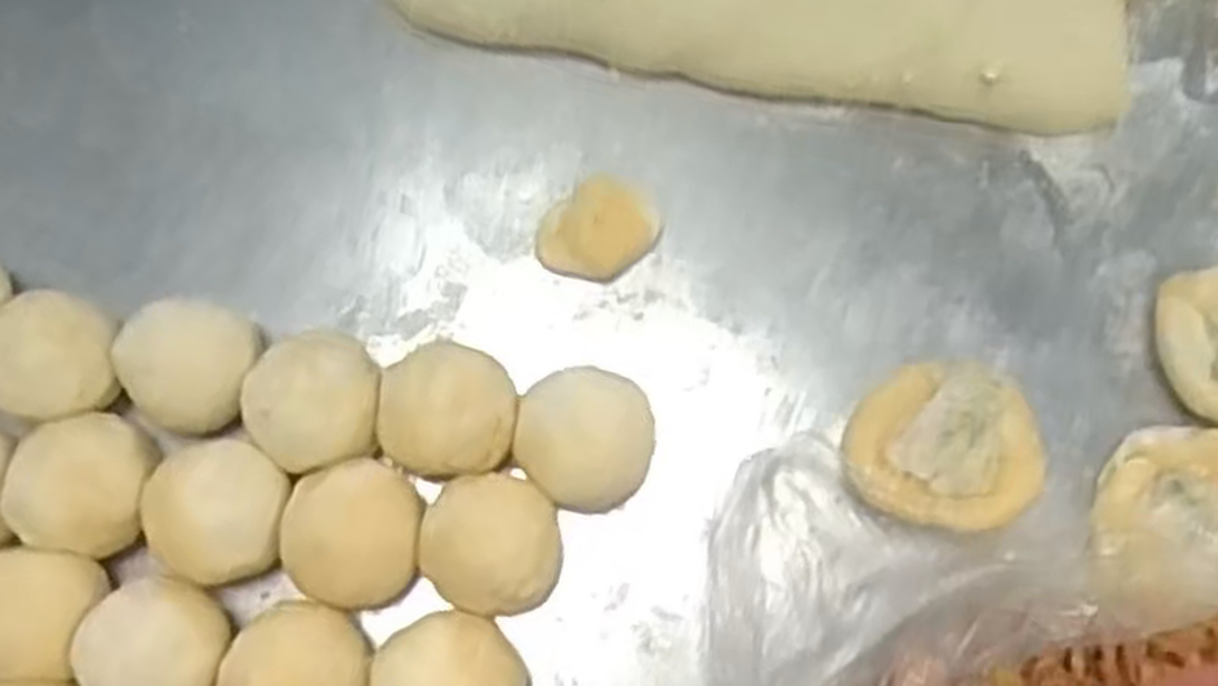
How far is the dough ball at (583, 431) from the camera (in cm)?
36.1
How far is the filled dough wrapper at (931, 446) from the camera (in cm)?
36.3
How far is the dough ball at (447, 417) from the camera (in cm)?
36.1
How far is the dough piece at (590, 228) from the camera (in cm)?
38.6
